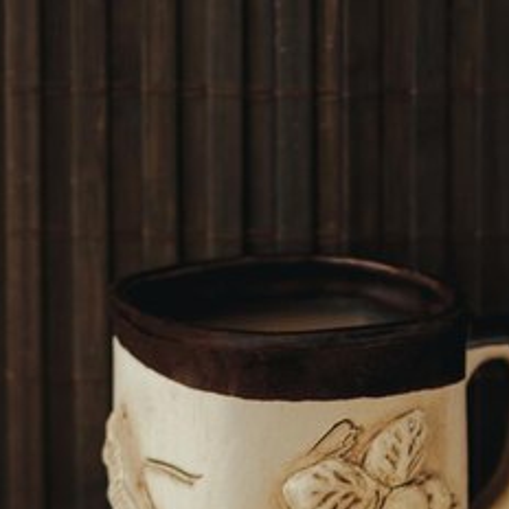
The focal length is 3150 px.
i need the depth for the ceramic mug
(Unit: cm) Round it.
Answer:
Around 73 cm.
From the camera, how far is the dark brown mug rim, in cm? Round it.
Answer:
Around 73 cm.
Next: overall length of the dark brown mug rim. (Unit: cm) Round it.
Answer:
Around 8 cm.
